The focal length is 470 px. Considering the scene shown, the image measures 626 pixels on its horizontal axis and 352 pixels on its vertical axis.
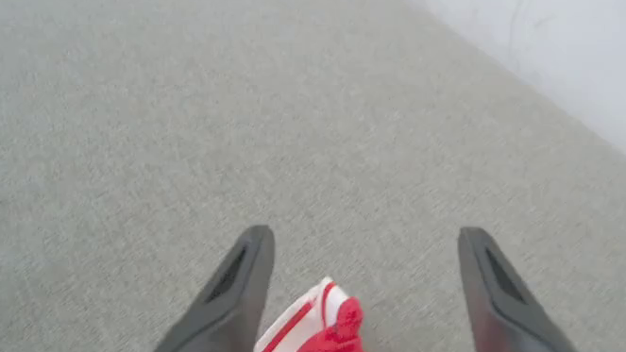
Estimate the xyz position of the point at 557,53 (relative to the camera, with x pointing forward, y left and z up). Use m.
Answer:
(0.530, -0.287, 0.146)

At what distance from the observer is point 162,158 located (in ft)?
1.054

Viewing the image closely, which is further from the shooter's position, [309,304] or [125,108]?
[125,108]

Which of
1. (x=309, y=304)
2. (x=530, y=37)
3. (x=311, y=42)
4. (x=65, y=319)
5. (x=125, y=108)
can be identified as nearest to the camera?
(x=309, y=304)

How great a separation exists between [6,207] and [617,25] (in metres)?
0.555

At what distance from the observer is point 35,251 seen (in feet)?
0.910

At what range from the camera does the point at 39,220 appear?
0.293 metres

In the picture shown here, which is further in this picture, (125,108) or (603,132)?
(603,132)

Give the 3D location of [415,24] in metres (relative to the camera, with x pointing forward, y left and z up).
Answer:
(0.501, -0.110, 0.162)

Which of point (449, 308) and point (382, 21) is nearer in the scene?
point (449, 308)

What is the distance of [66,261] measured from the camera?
26.9cm

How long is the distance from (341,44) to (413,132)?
0.142 metres

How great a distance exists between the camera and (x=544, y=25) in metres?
0.533

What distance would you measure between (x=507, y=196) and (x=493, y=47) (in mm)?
374

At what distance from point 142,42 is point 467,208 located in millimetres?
319

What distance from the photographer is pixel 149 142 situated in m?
0.334

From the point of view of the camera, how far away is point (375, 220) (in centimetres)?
27.8

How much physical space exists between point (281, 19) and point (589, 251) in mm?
354

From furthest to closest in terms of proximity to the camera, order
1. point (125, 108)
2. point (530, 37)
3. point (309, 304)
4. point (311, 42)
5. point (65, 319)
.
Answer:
1. point (530, 37)
2. point (311, 42)
3. point (125, 108)
4. point (65, 319)
5. point (309, 304)

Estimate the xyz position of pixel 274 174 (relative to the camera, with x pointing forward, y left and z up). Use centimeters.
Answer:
(30.7, 2.4, 0.1)

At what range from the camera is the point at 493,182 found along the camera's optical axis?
0.307 m

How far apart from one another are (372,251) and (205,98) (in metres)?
0.188

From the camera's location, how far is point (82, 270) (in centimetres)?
26.4
